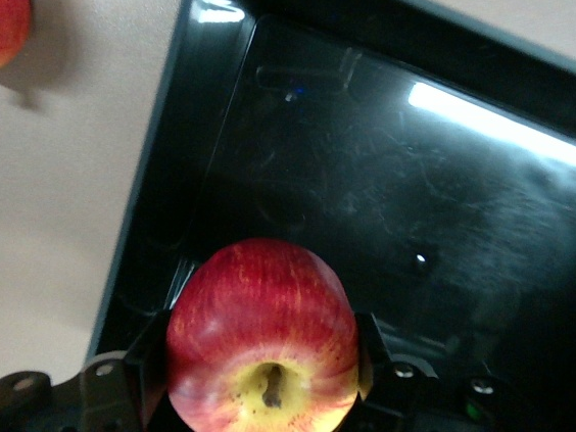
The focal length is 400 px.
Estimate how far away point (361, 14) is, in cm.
16.5
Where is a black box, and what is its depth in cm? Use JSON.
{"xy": [369, 165], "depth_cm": 24.5}
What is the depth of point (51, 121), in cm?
24.8
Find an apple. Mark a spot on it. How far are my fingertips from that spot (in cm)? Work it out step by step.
Where the fingertips would meet: pixel (265, 340), depth: about 16.4 cm
Apple: pixel (262, 326), depth: about 12.2 cm
Forward = object depth - fingertip depth = 12.2 - 16.4 = -4.2 cm
Right of the fingertips: about 0.2 cm
Down from the fingertips: about -2.1 cm
Distance = sqrt(forward^2 + right^2 + down^2) = sqrt((-4.2)^2 + 0.2^2 + (-2.1)^2) = 4.7 cm
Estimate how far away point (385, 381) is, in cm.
10.7
